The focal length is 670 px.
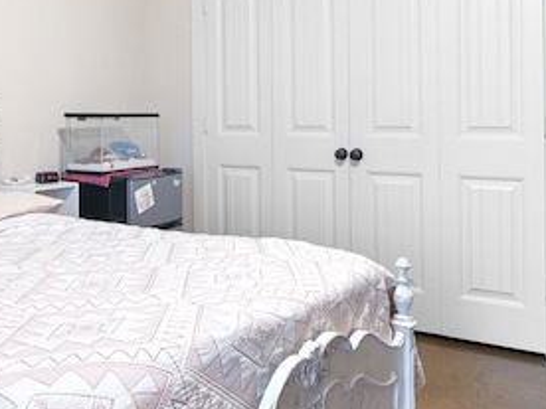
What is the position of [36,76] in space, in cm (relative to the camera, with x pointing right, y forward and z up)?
(-121, 324, 65)

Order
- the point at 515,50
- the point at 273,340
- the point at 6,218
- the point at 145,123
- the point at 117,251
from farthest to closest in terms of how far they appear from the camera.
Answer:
the point at 145,123
the point at 515,50
the point at 6,218
the point at 117,251
the point at 273,340

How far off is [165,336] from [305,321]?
0.43 metres

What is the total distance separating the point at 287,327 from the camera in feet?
5.03

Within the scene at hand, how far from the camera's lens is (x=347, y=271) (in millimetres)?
1938

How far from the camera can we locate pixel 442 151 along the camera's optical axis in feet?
11.1

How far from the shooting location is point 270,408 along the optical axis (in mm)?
1336

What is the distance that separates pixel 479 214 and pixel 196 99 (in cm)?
164

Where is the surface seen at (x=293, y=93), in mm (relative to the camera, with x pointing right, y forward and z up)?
(107, 3663, 610)

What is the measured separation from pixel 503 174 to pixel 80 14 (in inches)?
90.2

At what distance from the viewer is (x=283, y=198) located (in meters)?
3.78

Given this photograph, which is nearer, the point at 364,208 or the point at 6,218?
the point at 6,218

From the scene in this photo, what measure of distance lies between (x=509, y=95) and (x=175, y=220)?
5.70 feet

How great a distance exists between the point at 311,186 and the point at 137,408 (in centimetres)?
268

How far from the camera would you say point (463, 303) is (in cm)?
347

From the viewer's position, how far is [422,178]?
3.44 meters

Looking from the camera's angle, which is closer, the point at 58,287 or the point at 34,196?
the point at 58,287

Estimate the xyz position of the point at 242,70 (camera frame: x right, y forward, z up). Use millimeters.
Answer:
(-177, 3796, 776)

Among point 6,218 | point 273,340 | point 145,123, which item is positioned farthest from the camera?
point 145,123

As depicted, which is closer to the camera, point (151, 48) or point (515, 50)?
point (515, 50)

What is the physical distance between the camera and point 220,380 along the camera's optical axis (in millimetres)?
1299

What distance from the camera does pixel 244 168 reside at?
3.88m

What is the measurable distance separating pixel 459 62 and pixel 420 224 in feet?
2.65
